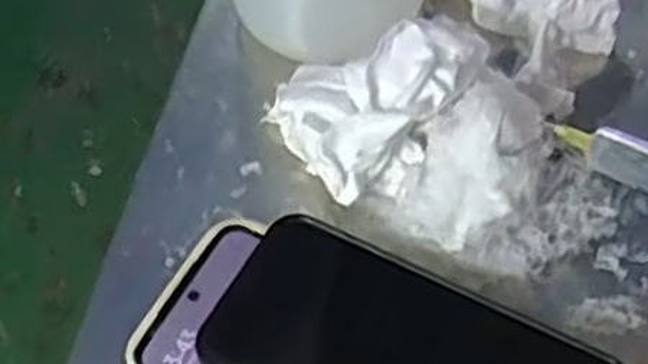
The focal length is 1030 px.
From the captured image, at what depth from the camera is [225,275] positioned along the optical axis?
407 millimetres

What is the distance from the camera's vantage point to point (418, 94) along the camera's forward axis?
40.1 centimetres

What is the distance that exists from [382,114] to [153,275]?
0.379 feet

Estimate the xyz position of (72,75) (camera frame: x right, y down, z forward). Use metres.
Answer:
(-0.126, -0.053, 0.529)

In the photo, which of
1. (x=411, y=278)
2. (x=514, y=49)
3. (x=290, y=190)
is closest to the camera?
(x=411, y=278)

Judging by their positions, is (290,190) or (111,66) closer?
(290,190)

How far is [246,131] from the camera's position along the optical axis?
0.460m

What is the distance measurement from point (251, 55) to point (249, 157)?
65mm

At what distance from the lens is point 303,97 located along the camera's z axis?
1.398 feet

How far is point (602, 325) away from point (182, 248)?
17.4 cm

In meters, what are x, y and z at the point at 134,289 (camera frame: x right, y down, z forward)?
(-0.077, 0.044, 0.422)

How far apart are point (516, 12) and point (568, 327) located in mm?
161

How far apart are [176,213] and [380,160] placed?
3.72 inches

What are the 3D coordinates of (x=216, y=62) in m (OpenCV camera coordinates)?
(-0.049, -0.055, 0.484)

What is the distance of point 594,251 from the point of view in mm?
423

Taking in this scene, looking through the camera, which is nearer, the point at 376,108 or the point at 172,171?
the point at 376,108

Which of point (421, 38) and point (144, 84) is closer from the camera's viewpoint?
point (421, 38)

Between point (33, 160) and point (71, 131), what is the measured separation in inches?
0.91

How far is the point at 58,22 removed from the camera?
55.1 cm

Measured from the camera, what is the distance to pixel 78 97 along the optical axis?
521mm

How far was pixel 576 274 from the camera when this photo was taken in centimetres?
41.4

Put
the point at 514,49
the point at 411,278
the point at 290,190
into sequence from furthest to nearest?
the point at 514,49, the point at 290,190, the point at 411,278

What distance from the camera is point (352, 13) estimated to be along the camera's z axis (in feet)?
1.558
